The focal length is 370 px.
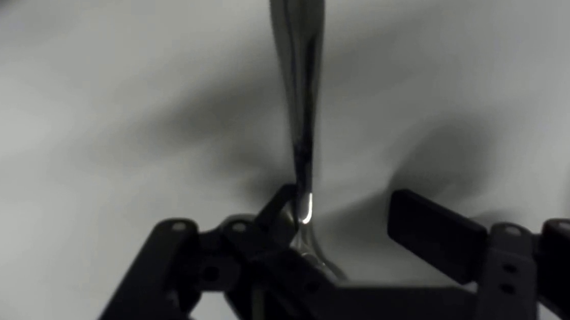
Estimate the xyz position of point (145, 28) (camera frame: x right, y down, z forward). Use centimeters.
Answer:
(-5.2, -4.9, 13.6)

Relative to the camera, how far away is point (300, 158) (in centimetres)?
15.5

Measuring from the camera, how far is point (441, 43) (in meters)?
0.13

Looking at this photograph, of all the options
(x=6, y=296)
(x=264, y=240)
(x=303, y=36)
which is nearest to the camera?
(x=264, y=240)

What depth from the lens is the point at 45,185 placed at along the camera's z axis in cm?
16.6

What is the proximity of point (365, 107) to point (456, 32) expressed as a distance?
40 mm

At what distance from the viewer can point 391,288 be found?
9.7 cm

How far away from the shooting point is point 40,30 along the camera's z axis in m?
0.14

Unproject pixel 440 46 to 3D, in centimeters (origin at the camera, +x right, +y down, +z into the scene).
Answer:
(5.5, -4.1, 13.5)

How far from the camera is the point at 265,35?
0.14 metres

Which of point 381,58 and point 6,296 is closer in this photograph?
point 381,58

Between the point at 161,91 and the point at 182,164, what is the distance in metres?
0.03

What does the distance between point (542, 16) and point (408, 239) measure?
94mm

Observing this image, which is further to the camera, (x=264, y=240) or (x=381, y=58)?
(x=381, y=58)

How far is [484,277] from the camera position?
0.09 metres

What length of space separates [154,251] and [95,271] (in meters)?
0.10

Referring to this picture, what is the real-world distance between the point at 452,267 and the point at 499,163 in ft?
0.16

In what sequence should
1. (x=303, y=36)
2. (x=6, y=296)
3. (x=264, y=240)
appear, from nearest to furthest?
(x=264, y=240) < (x=303, y=36) < (x=6, y=296)

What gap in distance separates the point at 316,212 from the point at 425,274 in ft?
0.20

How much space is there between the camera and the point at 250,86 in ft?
0.47

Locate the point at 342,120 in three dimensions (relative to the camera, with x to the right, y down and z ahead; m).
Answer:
(0.023, -0.015, 0.148)

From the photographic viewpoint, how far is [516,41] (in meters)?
0.13

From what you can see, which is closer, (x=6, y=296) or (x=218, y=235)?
(x=218, y=235)
